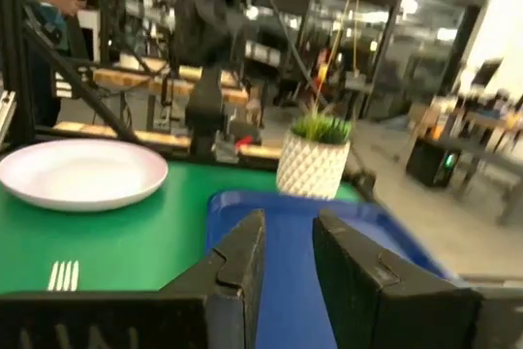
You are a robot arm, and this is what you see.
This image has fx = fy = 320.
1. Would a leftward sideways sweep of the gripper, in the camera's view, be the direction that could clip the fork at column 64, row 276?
Yes.
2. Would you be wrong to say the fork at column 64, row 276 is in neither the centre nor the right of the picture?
No.
